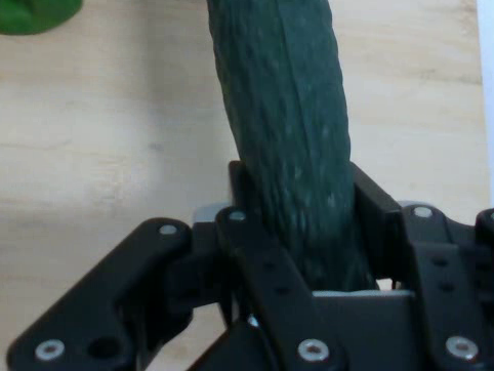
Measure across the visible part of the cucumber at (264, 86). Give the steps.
Actual size ~ 3.3 cm
Edges: (223, 93), (341, 74)
Size in the image = sqrt((341 - 223)**2 + (93 - 74)**2) = 120 px
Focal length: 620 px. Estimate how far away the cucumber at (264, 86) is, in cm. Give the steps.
Distance from the camera = focal length * actual size / size in the image = 620 * 3.3 / 120 = 17.1 cm
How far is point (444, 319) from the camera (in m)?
0.100
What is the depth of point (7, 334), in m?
0.218
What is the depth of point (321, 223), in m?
0.160
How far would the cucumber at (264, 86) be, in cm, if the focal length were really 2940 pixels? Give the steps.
Distance from the camera = focal length * actual size / size in the image = 2940 * 3.3 / 120 = 80.8 cm
